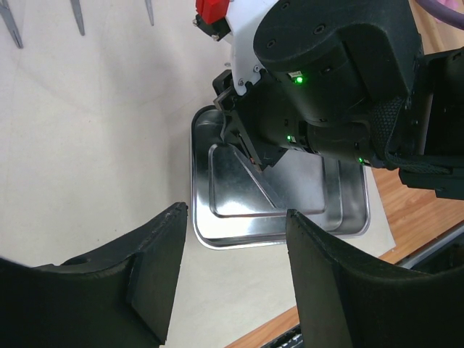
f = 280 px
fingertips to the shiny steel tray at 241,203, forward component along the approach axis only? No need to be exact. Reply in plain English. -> In the pointing direction, the distance still to close between the jaws and the shiny steel tray at 241,203 is 12 cm.
